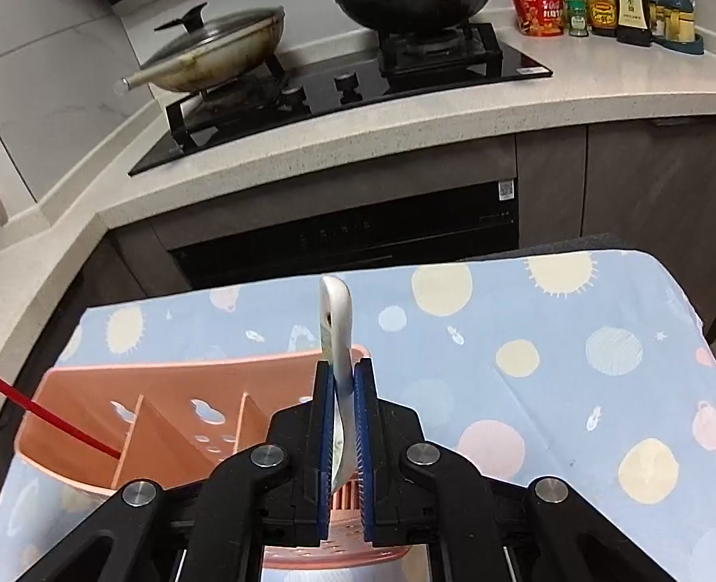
Of the spot at pixel column 655, row 287 and the spot at pixel column 471, row 239, the one with the larger depth is the spot at pixel column 471, row 239.
The spot at pixel column 179, row 348 appears at a camera distance of 375 millimeters.
Comparing the spot at pixel column 481, row 177 with the spot at pixel column 208, row 339, the nearer to the camera is the spot at pixel column 208, row 339.
Of the spot at pixel column 8, row 110 and the spot at pixel column 421, row 577, the shallower in depth is the spot at pixel column 421, row 577.
